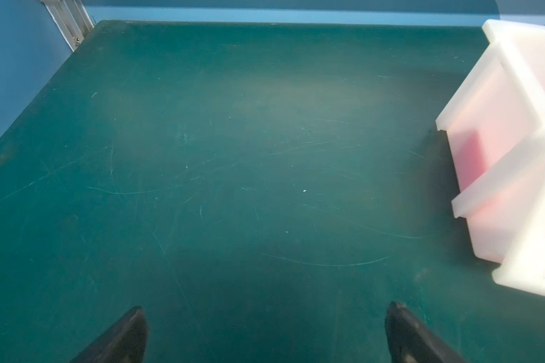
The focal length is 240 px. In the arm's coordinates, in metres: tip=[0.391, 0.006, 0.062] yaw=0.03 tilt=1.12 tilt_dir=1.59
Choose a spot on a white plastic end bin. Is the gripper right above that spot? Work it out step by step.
White plastic end bin: pixel (517, 155)
Spot straight below the gripper: (265, 318)
Gap right in the image ≈ 0.140 m
Gap up in the image ≈ 0.065 m
Image right, in the arm's axes = (cos(yaw), sin(yaw)) = (cos(0.03), sin(0.03)) = (1.000, 0.030)
Image up, in the arm's axes = (-sin(yaw), cos(yaw)) = (-0.030, 1.000)
Move = gap right × image right + gap up × image up = 0.140 × (1.000, 0.030) + 0.065 × (-0.030, 1.000) = (0.138, 0.069) m
Goal = tip + move = (0.391, 0.006) + (0.138, 0.069) = (0.529, 0.075) m
Length of the move = √(0.138² + 0.069²) = 0.154 m
Lined up (within 0.02 m)? 0.154 ≥ 0.02, so no
